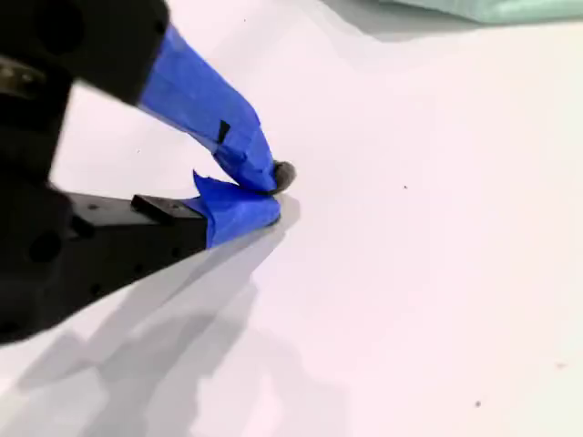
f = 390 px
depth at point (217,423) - 10.2 cm
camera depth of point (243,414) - 10.2 cm
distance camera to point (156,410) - 10.9 cm
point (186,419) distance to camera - 10.5 cm
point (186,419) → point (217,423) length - 0.9 cm
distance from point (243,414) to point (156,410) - 2.6 cm
